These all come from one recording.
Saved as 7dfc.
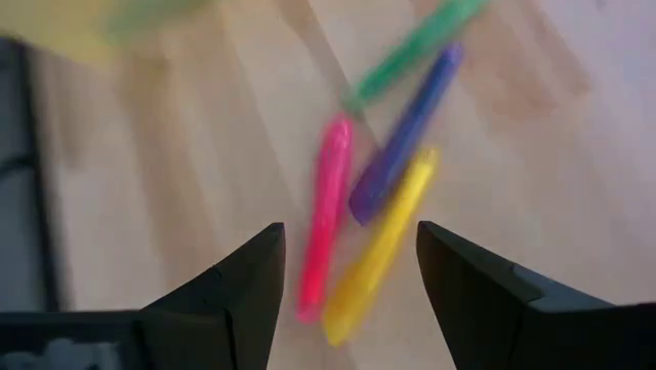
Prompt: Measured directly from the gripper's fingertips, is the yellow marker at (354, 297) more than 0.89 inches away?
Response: Yes

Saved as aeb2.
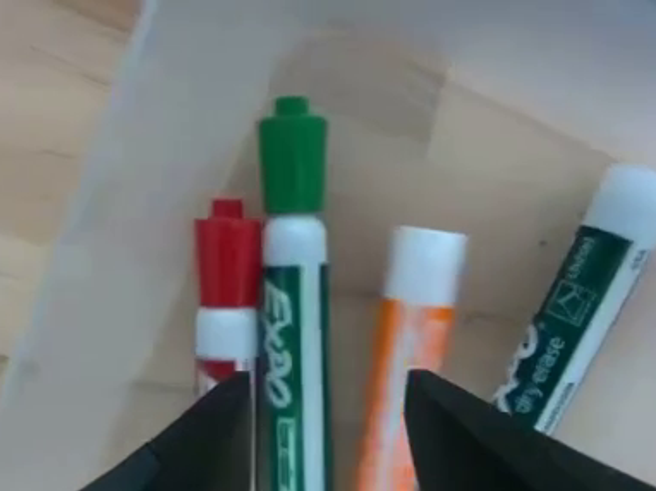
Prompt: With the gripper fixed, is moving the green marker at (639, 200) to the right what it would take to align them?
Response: No

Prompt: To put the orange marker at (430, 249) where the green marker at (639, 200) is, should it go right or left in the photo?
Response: Right

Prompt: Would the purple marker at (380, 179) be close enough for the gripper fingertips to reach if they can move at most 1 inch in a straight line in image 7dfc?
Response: No

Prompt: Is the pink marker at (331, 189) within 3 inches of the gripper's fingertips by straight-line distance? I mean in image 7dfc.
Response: Yes

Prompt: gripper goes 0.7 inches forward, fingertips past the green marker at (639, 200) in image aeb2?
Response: No

